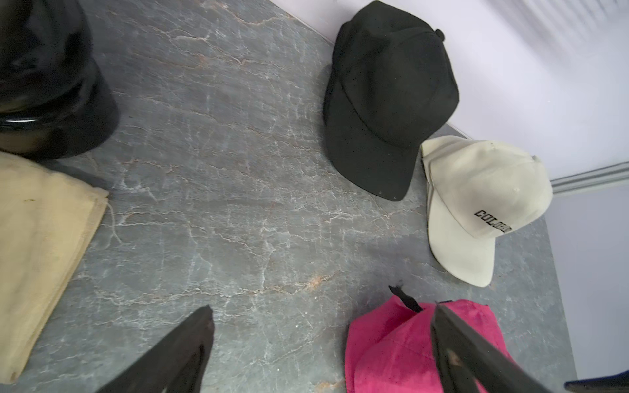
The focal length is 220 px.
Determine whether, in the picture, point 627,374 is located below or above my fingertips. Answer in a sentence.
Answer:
In the picture, point 627,374 is below the fingertips.
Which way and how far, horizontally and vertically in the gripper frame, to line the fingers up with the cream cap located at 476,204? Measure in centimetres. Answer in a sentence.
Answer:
It's 25.6 cm to the right and 8.8 cm down in the gripper's frame.
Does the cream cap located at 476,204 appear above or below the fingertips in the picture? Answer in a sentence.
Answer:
In the picture, the cream cap located at 476,204 is above the fingertips.
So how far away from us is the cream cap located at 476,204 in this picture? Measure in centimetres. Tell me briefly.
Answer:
Maybe 35.6 cm.
